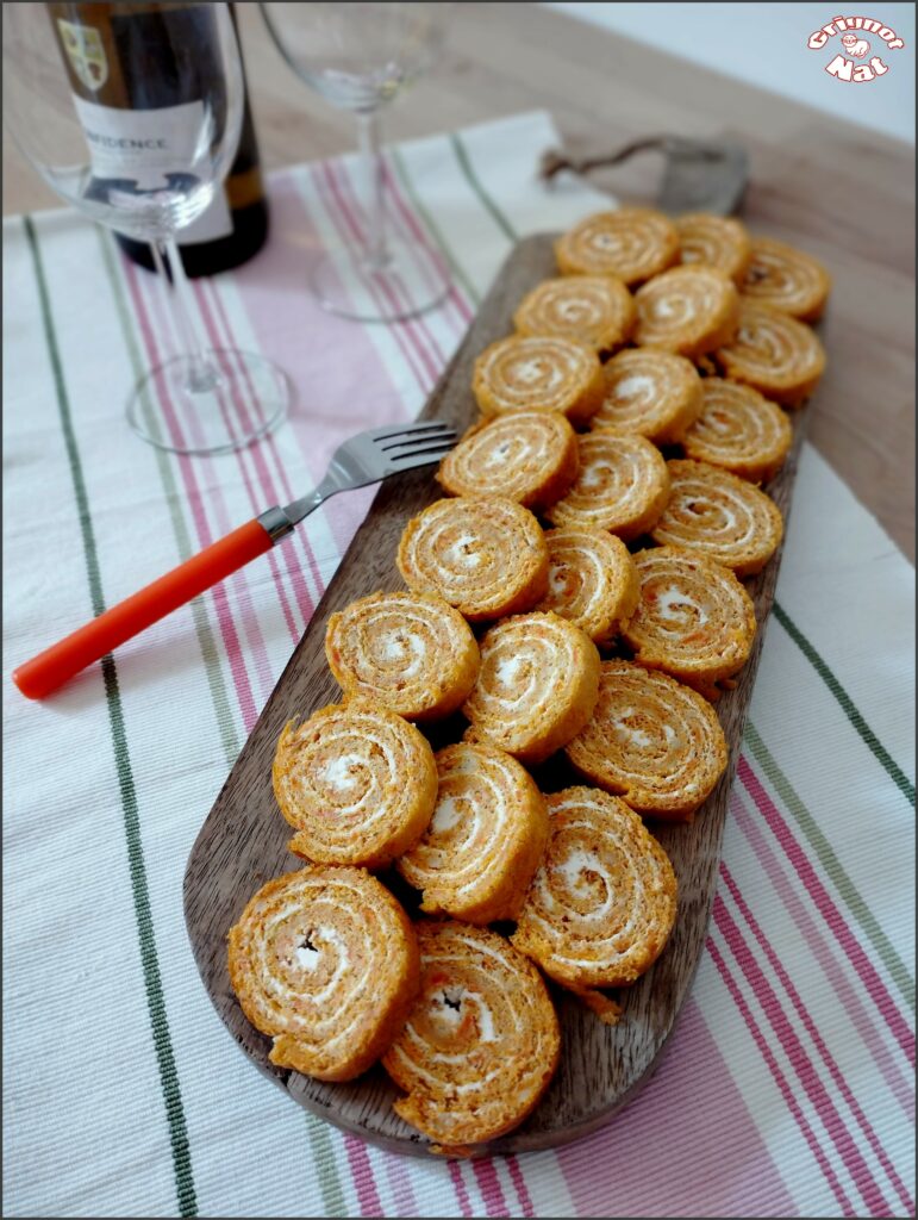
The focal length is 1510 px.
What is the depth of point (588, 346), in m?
0.539
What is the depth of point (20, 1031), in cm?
41.8
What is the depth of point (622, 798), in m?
0.423
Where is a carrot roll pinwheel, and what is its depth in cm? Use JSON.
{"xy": [597, 897], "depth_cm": 40.5}
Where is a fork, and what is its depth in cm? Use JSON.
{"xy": [232, 551], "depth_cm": 48.6}
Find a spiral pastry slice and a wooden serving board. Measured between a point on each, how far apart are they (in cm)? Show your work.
Spiral pastry slice: at (473, 1038), depth ≈ 38.6 cm
Wooden serving board: at (264, 834), depth ≈ 42.3 cm
Offset across the image ≈ 7.4 cm
Depth offset = 42.3 - 38.6 = 3.7 cm
Straight-line distance = sqrt(offset across the image^2 + depth offset^2) = sqrt(7.4^2 + 3.7^2) = 8.3 cm
